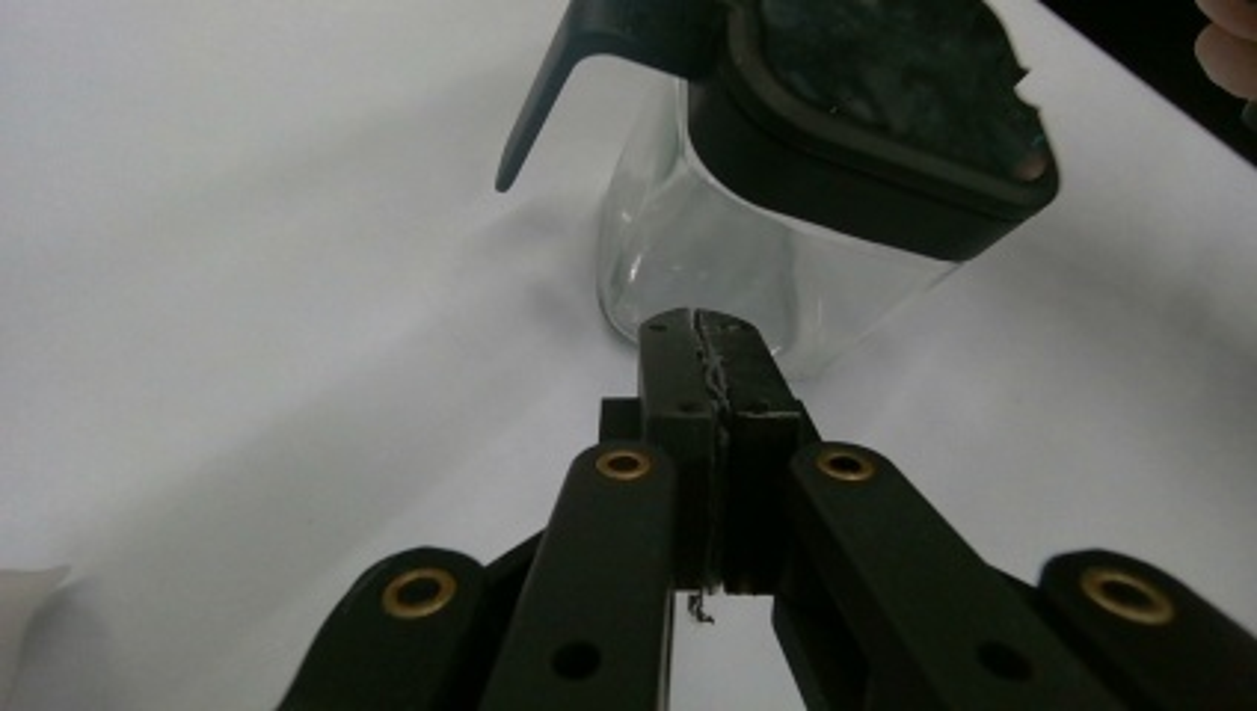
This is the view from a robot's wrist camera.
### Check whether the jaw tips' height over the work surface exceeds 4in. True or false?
false

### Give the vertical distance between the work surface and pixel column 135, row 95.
0.0in

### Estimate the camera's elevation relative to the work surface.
5.9in

